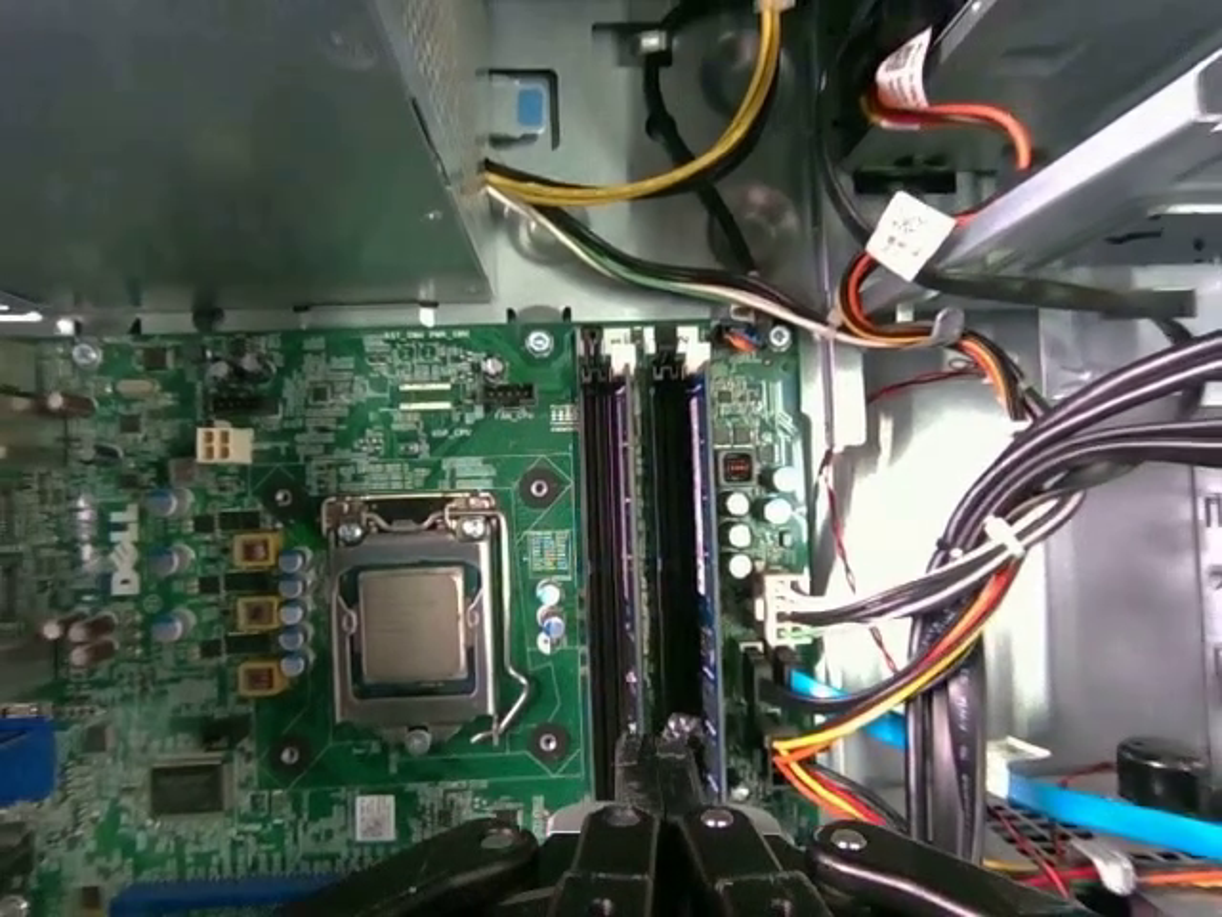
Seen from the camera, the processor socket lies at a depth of 22 centimeters.
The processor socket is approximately 3 centimeters in width.
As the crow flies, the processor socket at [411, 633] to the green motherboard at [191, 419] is 9 centimeters.
